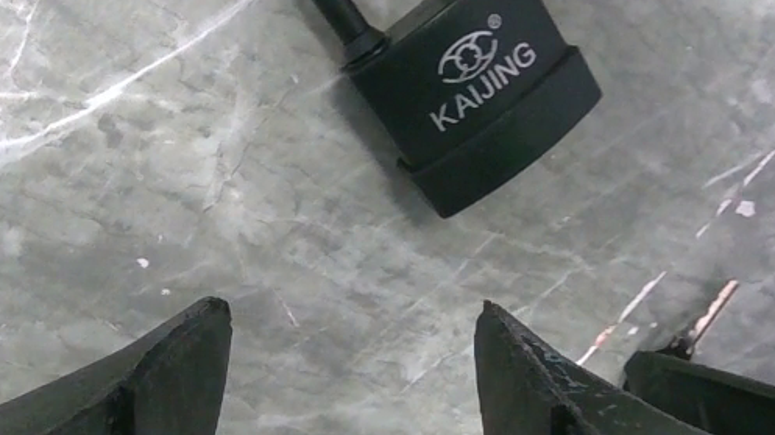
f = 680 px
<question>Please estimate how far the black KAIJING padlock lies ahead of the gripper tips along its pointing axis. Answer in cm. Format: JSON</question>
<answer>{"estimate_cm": 5.7}</answer>
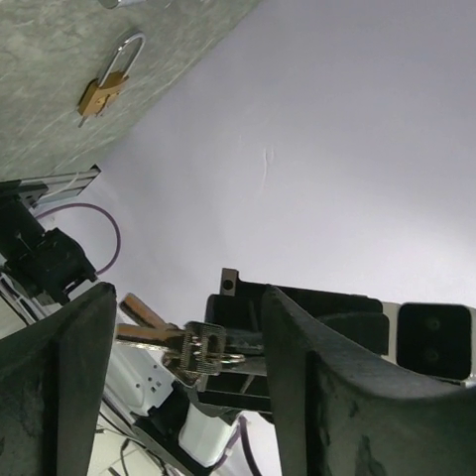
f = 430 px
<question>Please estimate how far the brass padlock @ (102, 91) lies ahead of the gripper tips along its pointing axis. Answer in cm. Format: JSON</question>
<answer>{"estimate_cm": 34.3}</answer>
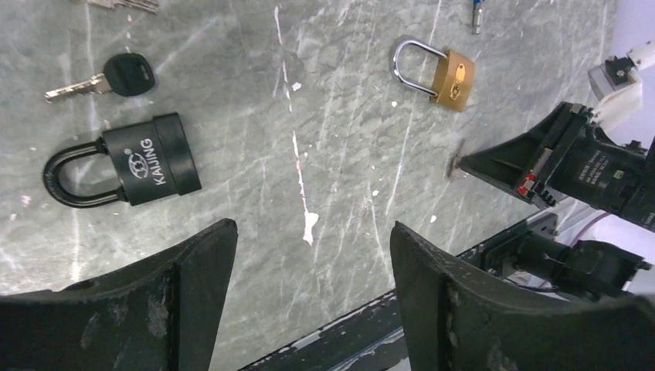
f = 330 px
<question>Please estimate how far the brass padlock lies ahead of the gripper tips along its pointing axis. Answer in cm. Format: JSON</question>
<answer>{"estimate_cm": 23.0}</answer>
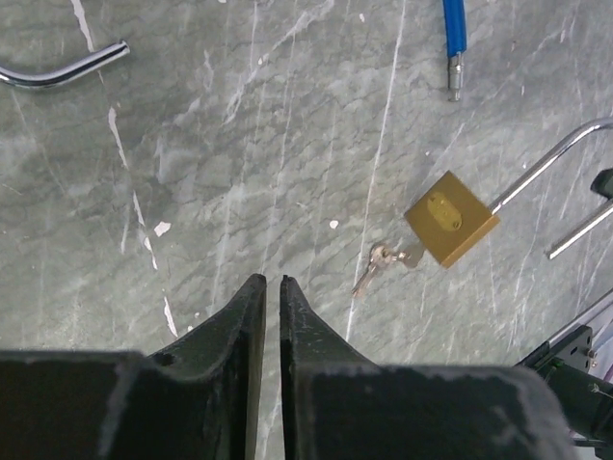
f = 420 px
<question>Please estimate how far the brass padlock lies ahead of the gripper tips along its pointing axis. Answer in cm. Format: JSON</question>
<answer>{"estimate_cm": 9.6}</answer>
